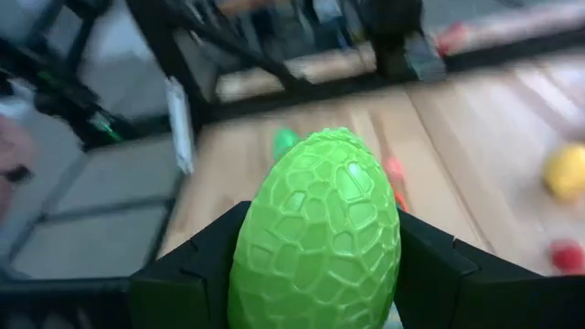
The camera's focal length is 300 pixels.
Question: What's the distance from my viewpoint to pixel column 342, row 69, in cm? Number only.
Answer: 59.3

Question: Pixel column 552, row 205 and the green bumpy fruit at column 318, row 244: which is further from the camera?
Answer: pixel column 552, row 205

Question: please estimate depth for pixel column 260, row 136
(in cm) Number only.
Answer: 51.5

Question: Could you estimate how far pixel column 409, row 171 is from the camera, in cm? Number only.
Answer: 38.3

